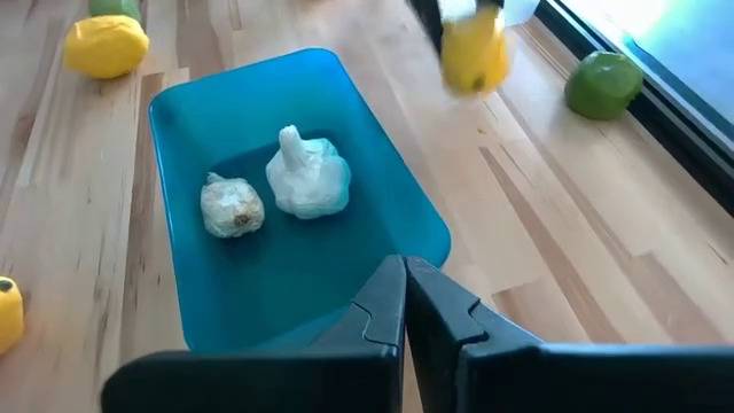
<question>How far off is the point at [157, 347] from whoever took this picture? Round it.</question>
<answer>0.22 metres</answer>
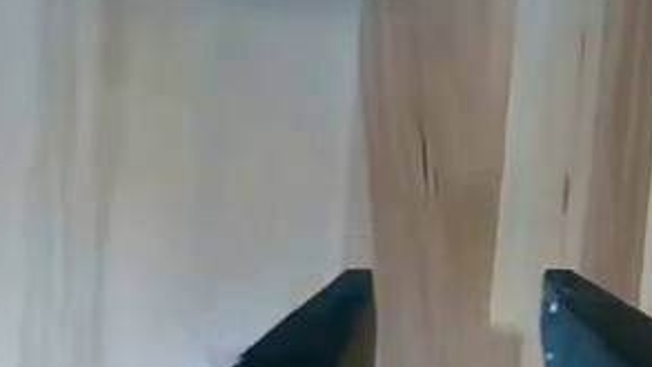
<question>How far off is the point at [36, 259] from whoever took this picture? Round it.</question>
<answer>0.21 metres</answer>
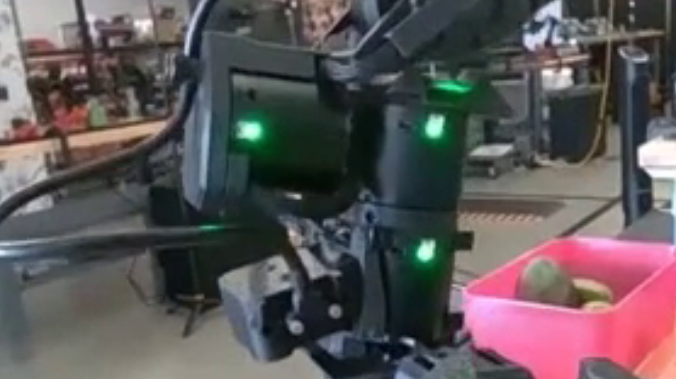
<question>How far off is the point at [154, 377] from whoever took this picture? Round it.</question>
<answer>3.05 metres</answer>
